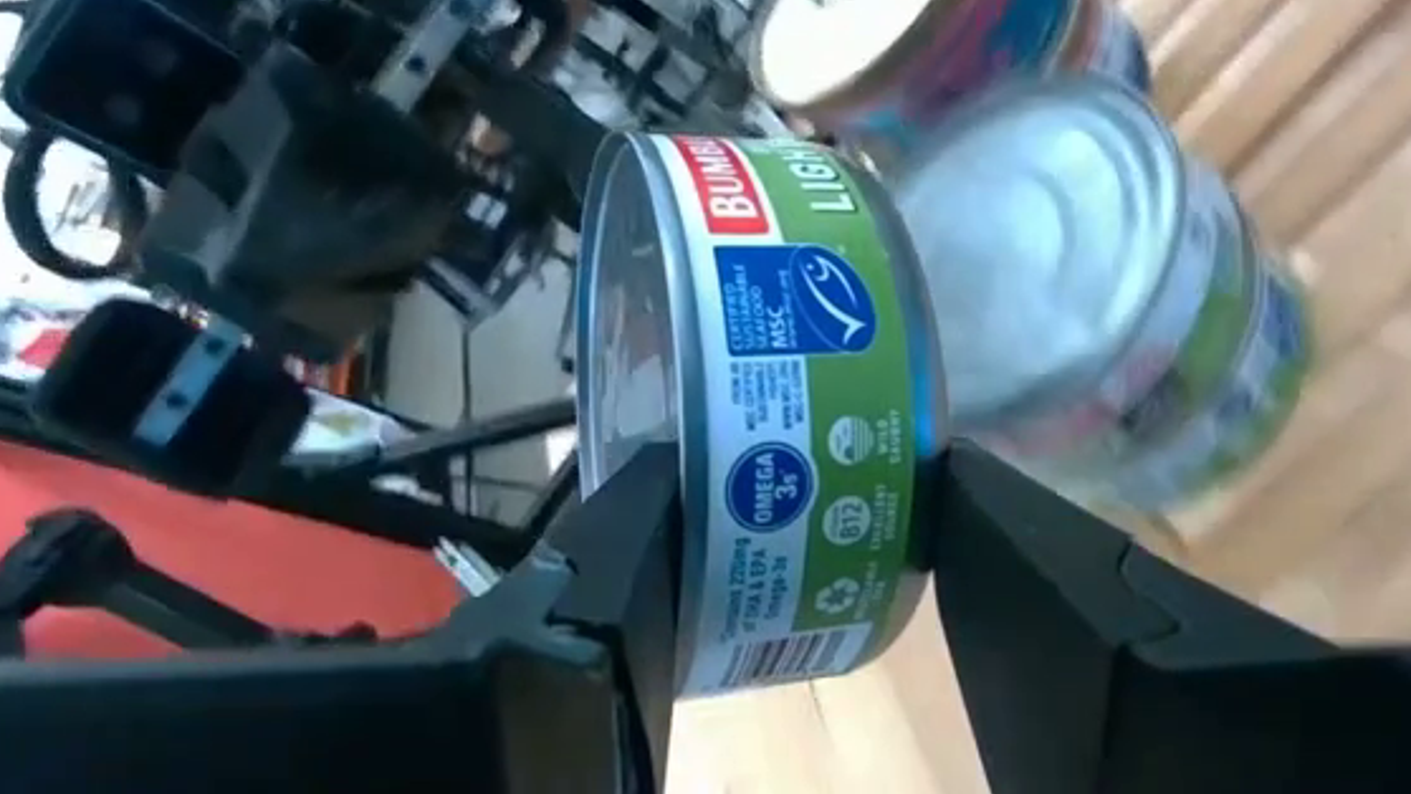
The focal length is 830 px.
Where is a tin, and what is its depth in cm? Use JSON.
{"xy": [759, 357], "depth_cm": 9.2}
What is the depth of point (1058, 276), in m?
0.159
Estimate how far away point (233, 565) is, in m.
2.295
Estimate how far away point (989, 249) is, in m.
0.176
